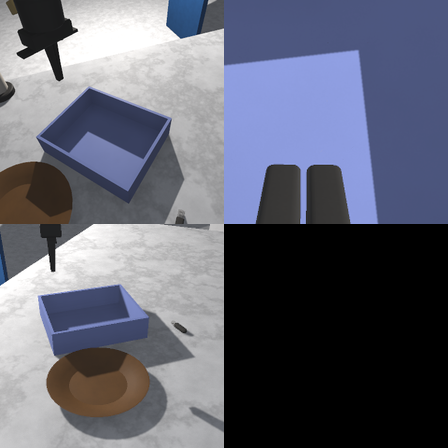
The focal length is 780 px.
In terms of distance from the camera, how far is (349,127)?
0.323m

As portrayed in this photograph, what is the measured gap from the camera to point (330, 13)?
0.305 metres

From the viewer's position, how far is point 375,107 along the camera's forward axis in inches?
12.59

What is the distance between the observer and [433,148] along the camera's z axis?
1.071 feet

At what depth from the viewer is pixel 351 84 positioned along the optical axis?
0.316 meters

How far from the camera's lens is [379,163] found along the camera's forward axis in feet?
1.079
